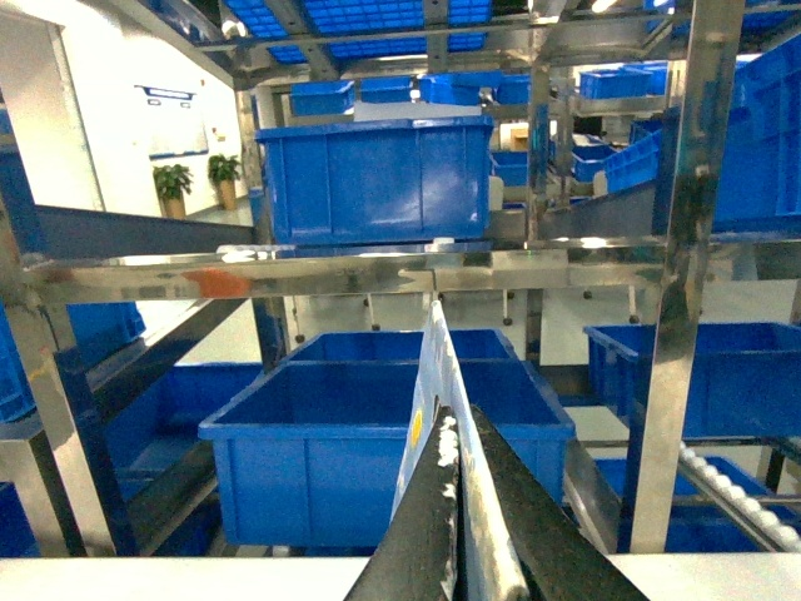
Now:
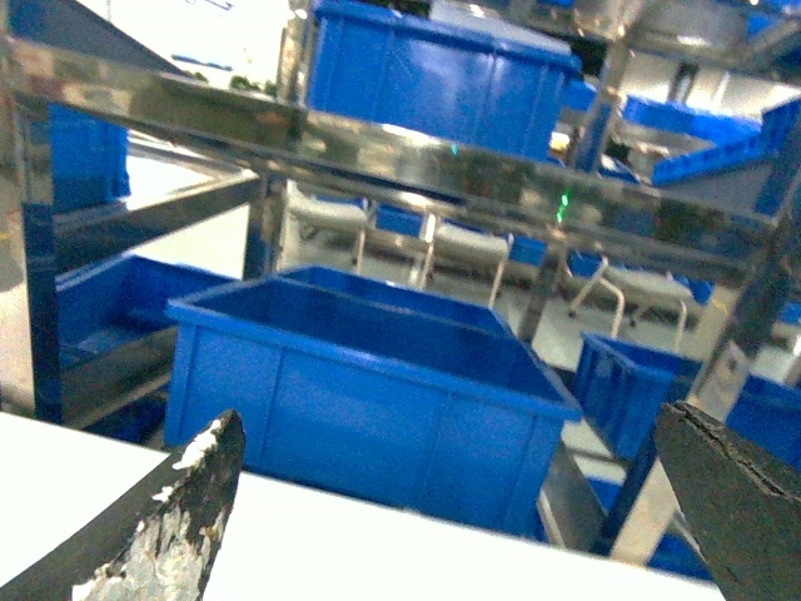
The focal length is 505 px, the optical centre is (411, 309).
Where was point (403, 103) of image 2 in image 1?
[352, 194]
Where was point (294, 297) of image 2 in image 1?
[310, 375]
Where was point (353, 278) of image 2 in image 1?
[364, 336]
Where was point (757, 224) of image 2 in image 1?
[654, 250]
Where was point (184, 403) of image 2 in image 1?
[235, 506]
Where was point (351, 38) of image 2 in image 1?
[292, 153]
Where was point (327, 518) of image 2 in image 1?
hidden
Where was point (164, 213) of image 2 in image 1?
[178, 337]
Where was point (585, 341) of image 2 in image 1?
[589, 336]
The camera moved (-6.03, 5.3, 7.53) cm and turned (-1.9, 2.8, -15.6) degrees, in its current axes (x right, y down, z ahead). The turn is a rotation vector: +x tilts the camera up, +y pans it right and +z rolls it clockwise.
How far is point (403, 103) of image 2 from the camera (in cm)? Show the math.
In image 1: (352, 194)
Lens distortion: small
Corrected for the turn = (352, 194) rotated by (1.9, -2.8, 15.6) degrees = (362, 161)
Parallax in y = 161 - 103 = 58 px
Pixels from centre = 161 - 309 = -148 px
Depth = (focal length · move down - pixels from centre · move ahead) / parallax = (505 · 5.3 - (-148) · 7.53) / 58 = (2676.5 - (-1114.44)) / 58 = 3790.94 / 58 = 65.4 cm
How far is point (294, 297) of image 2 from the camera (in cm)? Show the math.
In image 1: (310, 375)
Lens distortion: small
Corrected for the turn = (310, 375) rotated by (1.9, -2.8, 15.6) degrees = (273, 326)
Parallax in y = 326 - 297 = 29 px
Pixels from centre = 326 - 309 = 17 px
Depth = (focal length · move down - pixels from centre · move ahead) / parallax = (505 · 5.3 - 17 · 7.53) / 29 = (2676.5 - 128.01) / 29 = 2548.49 / 29 = 87.9 cm
